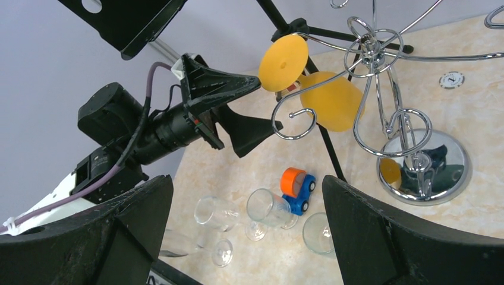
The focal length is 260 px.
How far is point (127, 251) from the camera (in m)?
0.09
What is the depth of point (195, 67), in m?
0.32
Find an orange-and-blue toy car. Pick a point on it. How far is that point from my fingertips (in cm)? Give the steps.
Where the fingertips would meet: at (245, 179), depth ≈ 14.9 cm
Orange-and-blue toy car: at (296, 181), depth ≈ 55.3 cm
Ahead = object depth - fingertip depth = 55.3 - 14.9 = 40.4 cm
Right of the fingertips ≈ 10.0 cm
Down from the fingertips ≈ 5.9 cm
Distance = √(ahead² + right² + down²) = √(40.4² + 10.0² + 5.9²) = 42.0 cm
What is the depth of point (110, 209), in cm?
9.1
